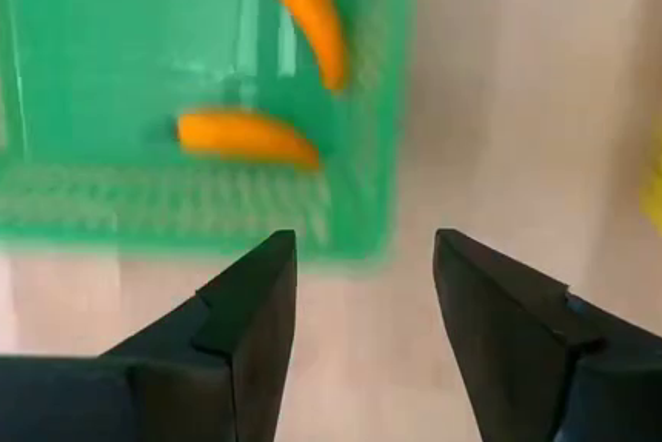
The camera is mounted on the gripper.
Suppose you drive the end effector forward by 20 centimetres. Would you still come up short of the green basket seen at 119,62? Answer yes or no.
No
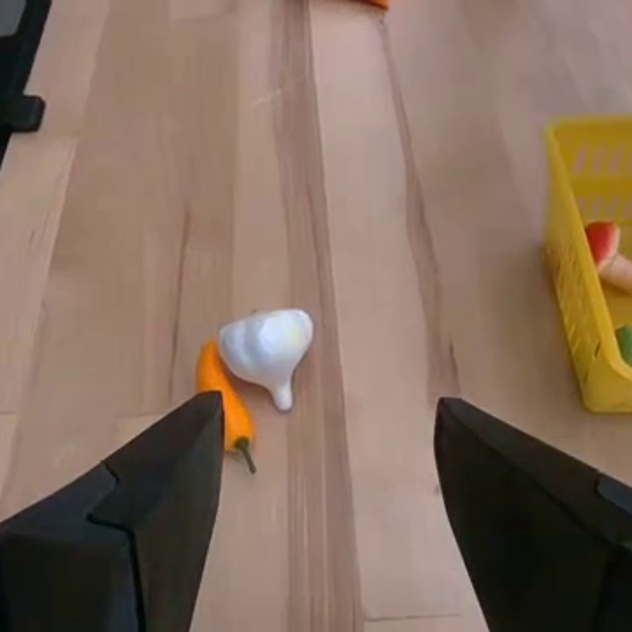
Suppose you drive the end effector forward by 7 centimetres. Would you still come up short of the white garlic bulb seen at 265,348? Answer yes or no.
Yes
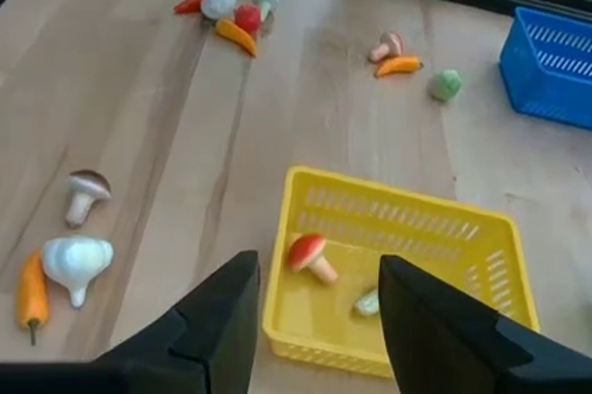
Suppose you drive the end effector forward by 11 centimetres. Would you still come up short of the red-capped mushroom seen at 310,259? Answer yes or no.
Yes
